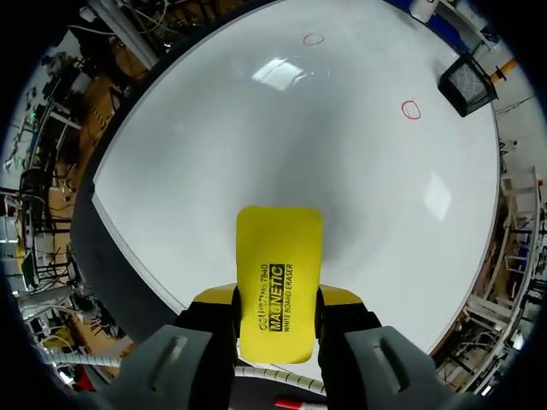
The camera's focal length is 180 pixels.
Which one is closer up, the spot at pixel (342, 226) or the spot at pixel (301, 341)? the spot at pixel (301, 341)
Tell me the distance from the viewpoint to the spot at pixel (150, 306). around 0.153 m
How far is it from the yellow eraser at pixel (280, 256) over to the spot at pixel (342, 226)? around 0.082 m
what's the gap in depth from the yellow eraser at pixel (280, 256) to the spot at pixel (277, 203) around 0.064 m
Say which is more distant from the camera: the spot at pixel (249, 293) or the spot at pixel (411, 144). the spot at pixel (411, 144)
